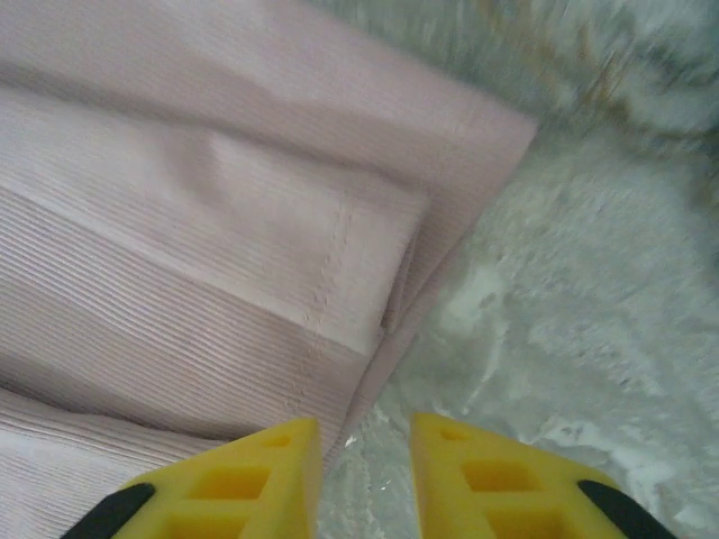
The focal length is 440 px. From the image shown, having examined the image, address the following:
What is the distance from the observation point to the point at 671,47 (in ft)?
0.374

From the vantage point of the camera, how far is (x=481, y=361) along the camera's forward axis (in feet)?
0.422

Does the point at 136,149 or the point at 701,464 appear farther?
the point at 701,464

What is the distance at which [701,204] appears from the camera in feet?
0.400

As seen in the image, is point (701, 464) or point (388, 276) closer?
point (388, 276)

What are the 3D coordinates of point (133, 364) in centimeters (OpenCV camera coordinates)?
(-6.5, 2.7, 12.5)

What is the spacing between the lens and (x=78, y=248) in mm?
119

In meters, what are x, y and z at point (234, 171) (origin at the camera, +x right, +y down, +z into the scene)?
(-0.034, -0.026, 0.116)

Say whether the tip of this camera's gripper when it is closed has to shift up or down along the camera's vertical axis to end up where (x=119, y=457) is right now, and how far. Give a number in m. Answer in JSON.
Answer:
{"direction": "down", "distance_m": 0.021}

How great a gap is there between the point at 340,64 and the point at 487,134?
0.041m

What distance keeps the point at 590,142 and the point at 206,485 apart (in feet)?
0.397

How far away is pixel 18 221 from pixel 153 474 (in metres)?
0.089

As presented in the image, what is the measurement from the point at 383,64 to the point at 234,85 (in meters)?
0.039

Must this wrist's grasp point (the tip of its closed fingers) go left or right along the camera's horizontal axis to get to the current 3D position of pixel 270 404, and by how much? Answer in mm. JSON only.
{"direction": "left", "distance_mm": 28}

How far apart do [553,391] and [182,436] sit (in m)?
0.111

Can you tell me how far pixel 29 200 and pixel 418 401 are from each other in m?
0.121

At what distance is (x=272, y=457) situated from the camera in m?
0.073

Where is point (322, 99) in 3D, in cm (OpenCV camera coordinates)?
(-1.0, -4.4, 11.4)

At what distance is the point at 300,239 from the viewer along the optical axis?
120mm

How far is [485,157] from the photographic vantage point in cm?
10.9

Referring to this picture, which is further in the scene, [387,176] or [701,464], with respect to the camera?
[701,464]

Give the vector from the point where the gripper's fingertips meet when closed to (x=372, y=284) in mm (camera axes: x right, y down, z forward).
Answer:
(2, -32, 24)

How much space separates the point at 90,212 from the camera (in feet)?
0.384

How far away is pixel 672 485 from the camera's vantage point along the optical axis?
13.8 cm

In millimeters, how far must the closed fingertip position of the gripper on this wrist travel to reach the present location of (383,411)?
38
